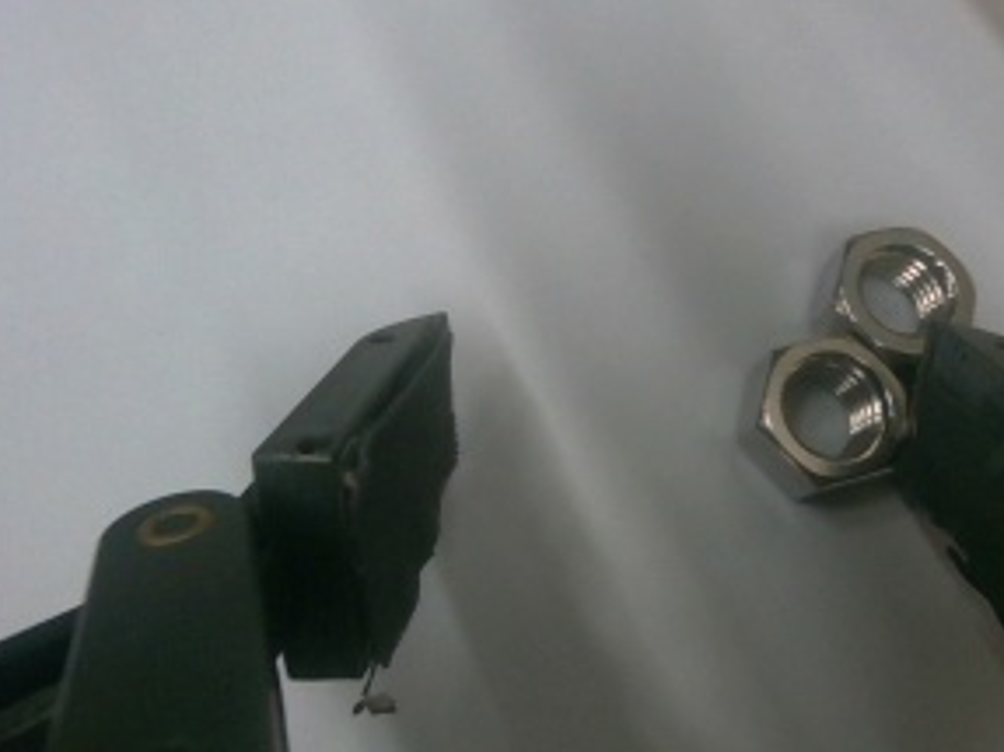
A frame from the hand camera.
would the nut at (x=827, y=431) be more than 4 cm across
No
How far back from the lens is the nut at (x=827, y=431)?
11.5 cm
